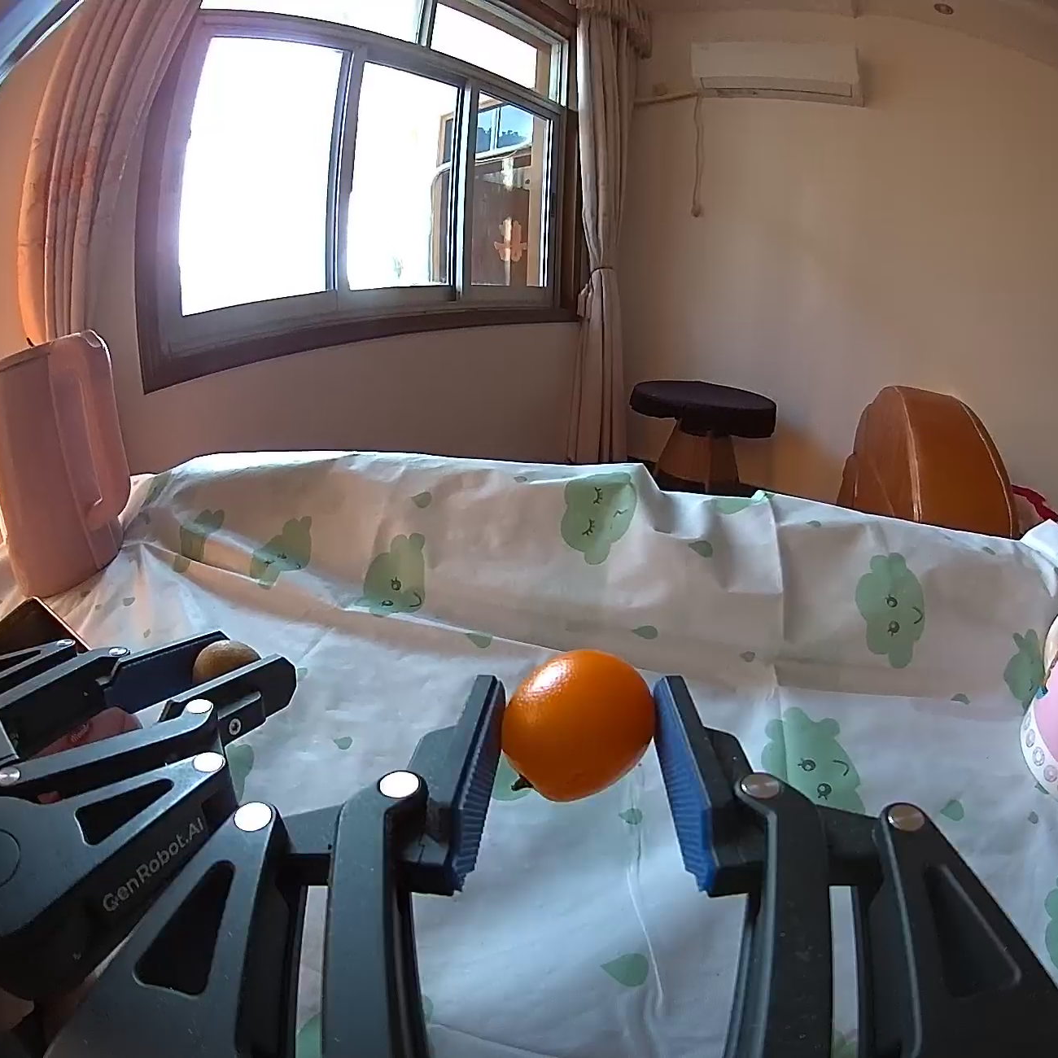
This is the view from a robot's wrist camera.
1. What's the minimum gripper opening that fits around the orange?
36 mm
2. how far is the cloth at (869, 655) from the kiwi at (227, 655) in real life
287 mm
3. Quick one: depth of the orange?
106 mm
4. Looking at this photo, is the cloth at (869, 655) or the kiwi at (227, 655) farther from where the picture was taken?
The cloth
